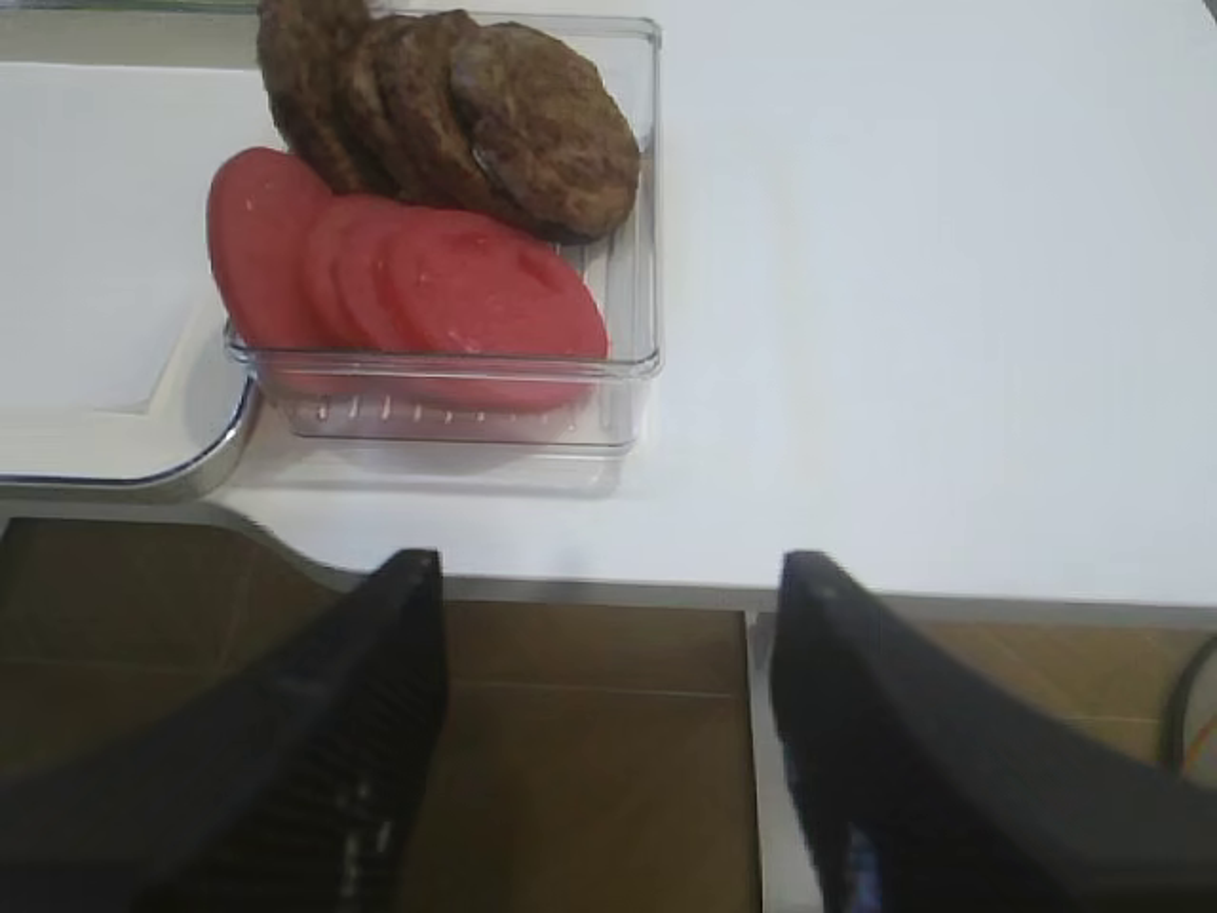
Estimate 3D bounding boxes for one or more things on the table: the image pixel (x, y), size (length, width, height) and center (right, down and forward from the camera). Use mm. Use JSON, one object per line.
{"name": "clear plastic container", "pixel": [337, 394], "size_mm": [194, 129, 51], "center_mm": [-43, -92, 350]}

